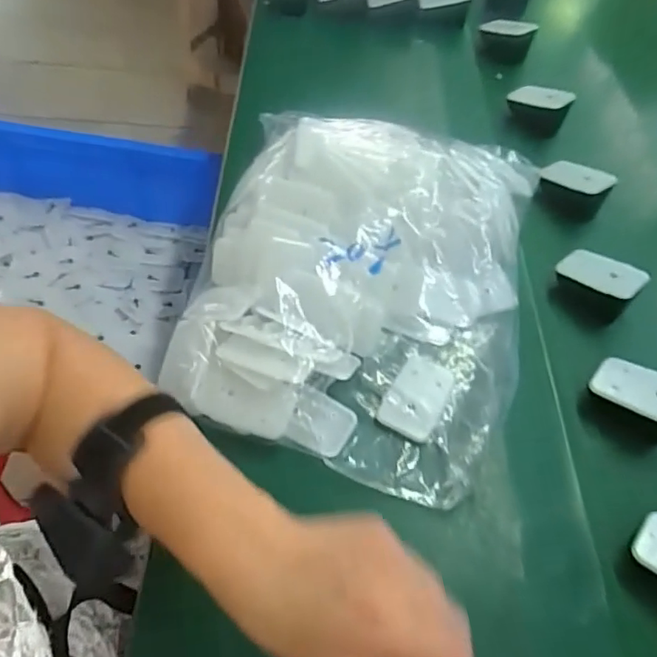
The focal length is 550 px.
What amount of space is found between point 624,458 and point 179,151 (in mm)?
632

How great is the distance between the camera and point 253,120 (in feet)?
2.673

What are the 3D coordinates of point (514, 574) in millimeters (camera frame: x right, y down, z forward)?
(122, 162, 364)

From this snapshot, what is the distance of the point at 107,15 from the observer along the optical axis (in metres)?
1.951

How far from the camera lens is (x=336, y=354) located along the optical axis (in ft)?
1.354

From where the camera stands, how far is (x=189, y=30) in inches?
67.64

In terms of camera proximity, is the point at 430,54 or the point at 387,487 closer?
the point at 387,487

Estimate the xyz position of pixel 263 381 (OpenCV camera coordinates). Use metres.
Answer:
(-0.046, 0.038, 0.398)

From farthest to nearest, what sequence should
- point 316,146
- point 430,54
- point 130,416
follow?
1. point 430,54
2. point 316,146
3. point 130,416

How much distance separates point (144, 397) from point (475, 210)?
11.85 inches

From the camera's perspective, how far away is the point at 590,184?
0.531 meters

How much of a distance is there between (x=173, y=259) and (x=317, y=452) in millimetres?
490

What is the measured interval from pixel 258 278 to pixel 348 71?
1.489ft

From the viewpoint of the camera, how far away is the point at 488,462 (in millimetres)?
391

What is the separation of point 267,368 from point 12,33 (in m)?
2.049

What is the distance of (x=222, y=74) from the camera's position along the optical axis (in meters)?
1.640

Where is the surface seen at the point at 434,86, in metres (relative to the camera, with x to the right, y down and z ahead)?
(0.141, -0.323, 0.738)

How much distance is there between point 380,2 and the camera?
2.368 feet

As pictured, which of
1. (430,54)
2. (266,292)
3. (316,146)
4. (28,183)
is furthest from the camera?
(28,183)

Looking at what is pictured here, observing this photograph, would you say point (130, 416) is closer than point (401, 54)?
Yes

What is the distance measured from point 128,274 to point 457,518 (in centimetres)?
58.0

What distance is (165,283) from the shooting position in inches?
30.62

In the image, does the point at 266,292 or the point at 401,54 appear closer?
the point at 266,292
